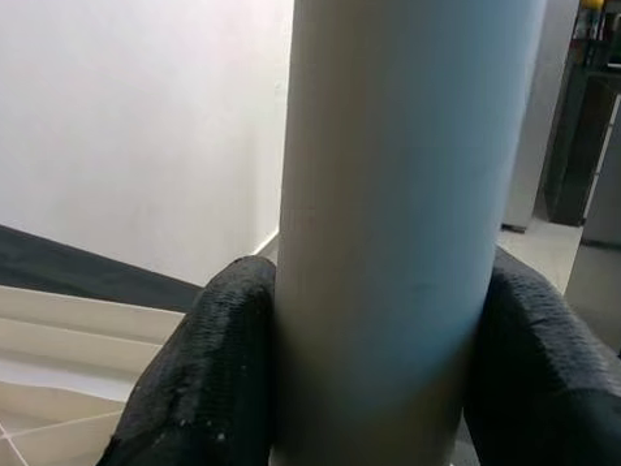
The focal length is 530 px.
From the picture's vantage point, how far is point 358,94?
0.06 metres

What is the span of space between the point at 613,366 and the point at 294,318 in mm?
39

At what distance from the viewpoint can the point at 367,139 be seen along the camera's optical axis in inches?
2.39

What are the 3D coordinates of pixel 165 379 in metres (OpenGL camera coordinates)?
(-0.017, -0.017, -0.063)

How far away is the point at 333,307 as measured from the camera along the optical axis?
0.07 metres

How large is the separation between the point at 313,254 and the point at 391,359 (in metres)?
0.02

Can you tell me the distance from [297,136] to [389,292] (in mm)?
23

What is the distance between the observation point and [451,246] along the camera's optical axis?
0.214 feet

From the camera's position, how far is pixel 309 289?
7.1cm

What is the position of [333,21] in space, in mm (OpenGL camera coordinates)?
(3, 24, -59)

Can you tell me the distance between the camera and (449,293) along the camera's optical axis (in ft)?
0.22

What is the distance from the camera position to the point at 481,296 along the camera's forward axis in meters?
0.07

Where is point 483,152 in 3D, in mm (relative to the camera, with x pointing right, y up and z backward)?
(21, 10, -62)

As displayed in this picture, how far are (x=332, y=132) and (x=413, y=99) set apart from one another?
10mm

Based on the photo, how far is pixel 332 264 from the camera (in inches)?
2.65

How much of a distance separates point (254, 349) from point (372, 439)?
0.02 meters

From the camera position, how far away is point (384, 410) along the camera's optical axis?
7.3 cm
